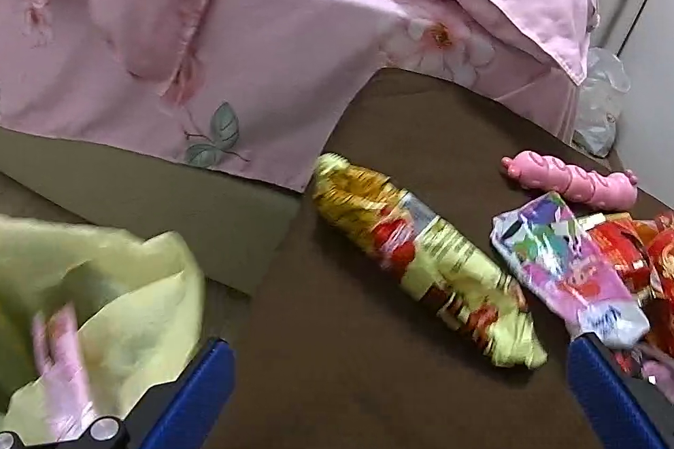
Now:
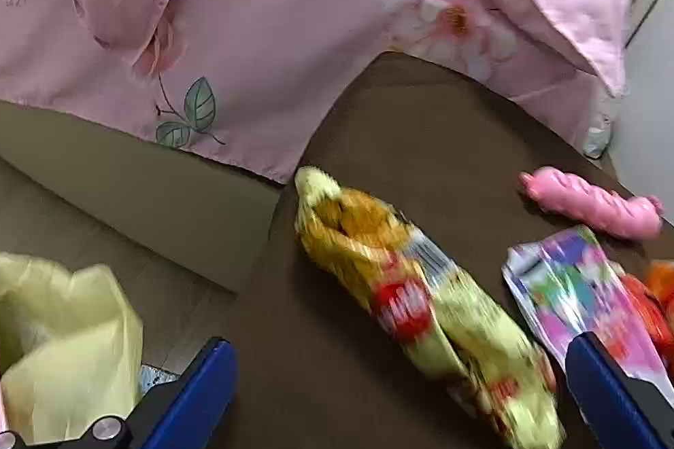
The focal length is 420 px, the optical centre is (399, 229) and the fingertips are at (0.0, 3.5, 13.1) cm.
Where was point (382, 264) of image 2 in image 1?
[379, 212]
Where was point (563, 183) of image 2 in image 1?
[538, 163]
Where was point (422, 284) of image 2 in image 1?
[409, 227]
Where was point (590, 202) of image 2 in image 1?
[564, 177]
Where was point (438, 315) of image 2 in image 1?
[422, 251]
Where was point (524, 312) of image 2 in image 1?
[509, 264]
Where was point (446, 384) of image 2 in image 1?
[432, 303]
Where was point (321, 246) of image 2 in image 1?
[334, 206]
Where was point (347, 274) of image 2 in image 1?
[354, 225]
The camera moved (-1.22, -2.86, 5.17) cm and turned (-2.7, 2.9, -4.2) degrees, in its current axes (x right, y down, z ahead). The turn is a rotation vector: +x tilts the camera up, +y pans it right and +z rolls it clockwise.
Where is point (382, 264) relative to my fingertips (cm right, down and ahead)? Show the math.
Match in image 1: (379, 212)
Lens distortion: small
Corrected for the turn = (379, 212) rotated by (2.7, -2.9, 4.2) degrees = (360, 190)
Parallax in y = 190 − 264 = -74 px
Pixels from centre = 190 − 229 = -39 px
Depth = (focal length × move down − pixels from centre × move ahead) / parallax = (420 × (-2.86) − (-39) × 5.17) / (-74) = (-1201.2 − (-201.63)) / (-74) = -999.57 / (-74) = 13.5 cm
Right of the camera = (x − centre x) × depth / focal length = (382 − 399) × 13.5 / 420 = -0.5 cm
Down from the camera = (y − centre y) × depth / focal length = (264 − 229) × 13.5 / 420 = 1.1 cm
From the fingertips = (right, down, depth) − fingertips = (-0.5, 1.1, 13.5) − (0.0, 3.5, 13.1) = (-0.5, -2.4, 0.4) cm
Between the fingers? no
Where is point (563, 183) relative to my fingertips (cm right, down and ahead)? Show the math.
Match in image 1: (538, 163)
Lens distortion: small
Corrected for the turn = (538, 163) rotated by (2.7, -2.9, 4.2) degrees = (521, 153)
Parallax in x = 521 − 563 = -42 px
Pixels from centre = 521 − 399 = 122 px
Depth = (focal length × move right − pixels from centre × move ahead) / parallax = (420 × (-1.22) − 122 × 5.17) / (-42) = (-512.4 − 630.74) / (-42) = -1143.14 / (-42) = 27.2 cm
Right of the camera ≈ 11.3 cm
Down from the camera ≈ -3.2 cm
From the fingertips = (right, down, depth) − fingertips = (11.3, -3.2, 27.2) − (0.0, 3.5, 13.1) = (11.3, -6.7, 14.1) cm
Between the fingers? no
